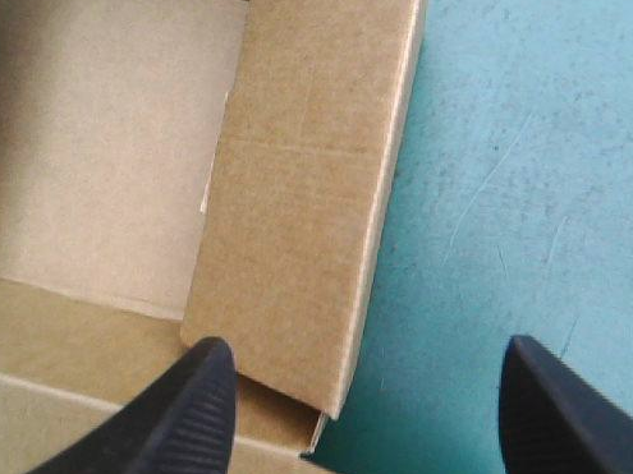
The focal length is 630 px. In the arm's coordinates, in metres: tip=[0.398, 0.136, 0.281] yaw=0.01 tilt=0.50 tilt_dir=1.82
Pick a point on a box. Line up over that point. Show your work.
Box: at (91, 267)
Where the gripper would land: (406, 328)
Error right in the image ≈ -0.166 m
Error up in the image ≈ 0.028 m
Image right, in the arm's axes = (cos(yaw), sin(yaw)) = (cos(0.01), sin(0.01)) = (1.000, 0.010)
Image up, in the arm's axes = (-sin(yaw), cos(yaw)) = (-0.010, 1.000)
Move = error right × image right + error up × image up = -0.166 × (1.000, 0.010) + 0.028 × (-0.010, 1.000) = (-0.166, 0.026) m
Target = tip + move = (0.398, 0.136) + (-0.166, 0.026) = (0.232, 0.162) m
Distance to move = √((-0.166)² + 0.026²) = 0.168 m
Already lined up (within 0.02 m)? 0.168 ≥ 0.02, so no
